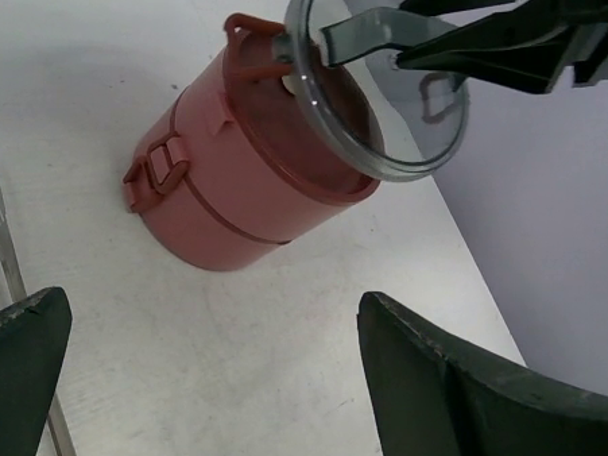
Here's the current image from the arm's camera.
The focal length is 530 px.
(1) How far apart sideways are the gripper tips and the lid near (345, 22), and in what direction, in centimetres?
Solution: 6.8 cm to the right
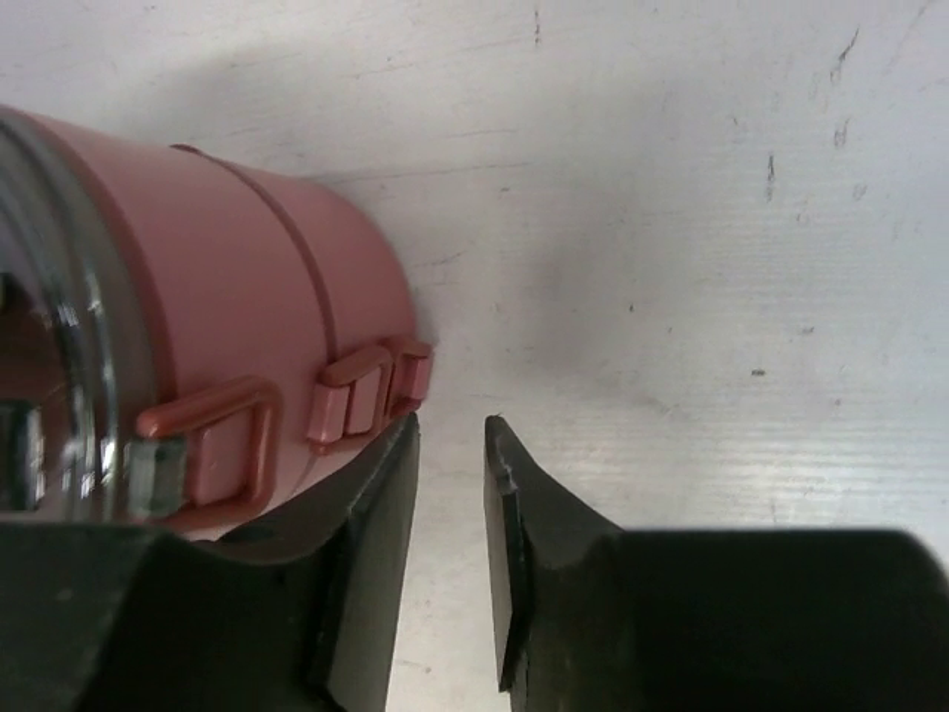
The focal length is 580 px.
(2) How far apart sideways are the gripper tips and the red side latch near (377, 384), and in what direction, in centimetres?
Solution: 2.9 cm to the left
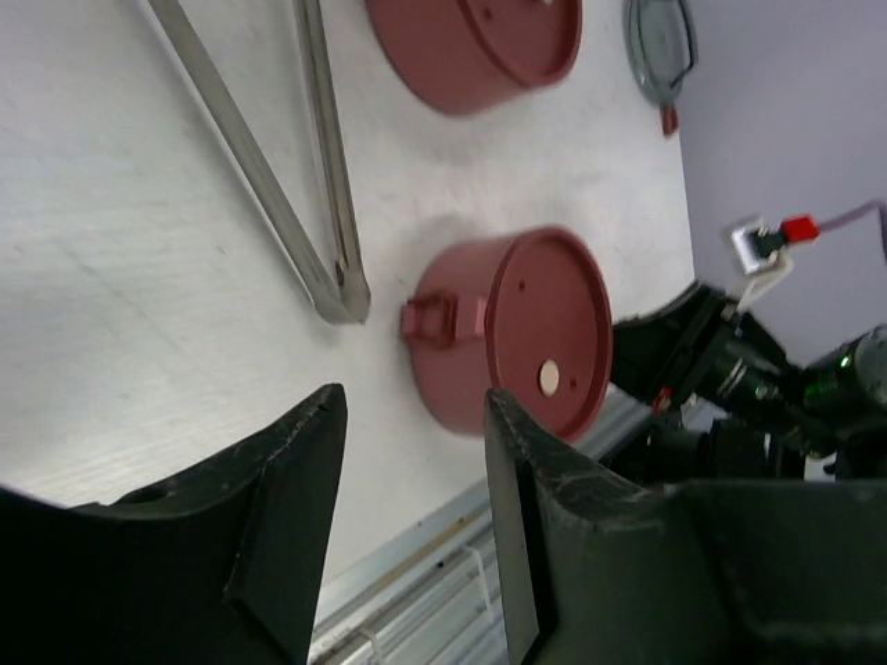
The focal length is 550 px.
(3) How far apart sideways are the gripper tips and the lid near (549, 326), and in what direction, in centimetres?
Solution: 8.2 cm to the right
